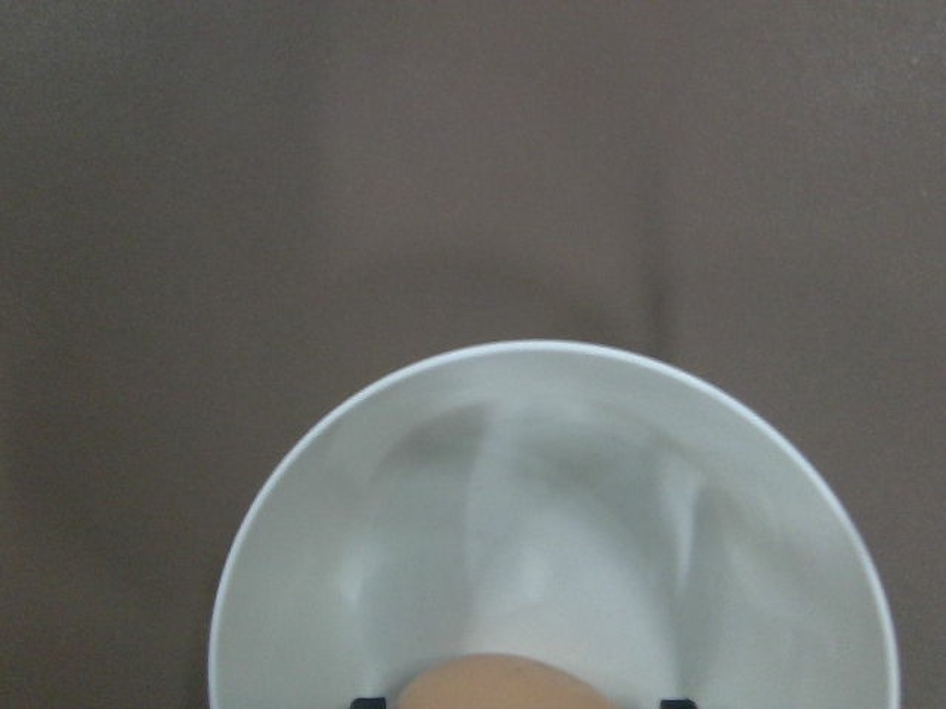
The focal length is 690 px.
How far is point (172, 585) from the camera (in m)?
0.173
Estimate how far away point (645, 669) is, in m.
0.163
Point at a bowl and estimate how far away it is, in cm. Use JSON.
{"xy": [562, 502], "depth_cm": 16.5}
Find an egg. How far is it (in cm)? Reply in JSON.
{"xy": [503, 683], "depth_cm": 15.3}
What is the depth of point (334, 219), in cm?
17.3
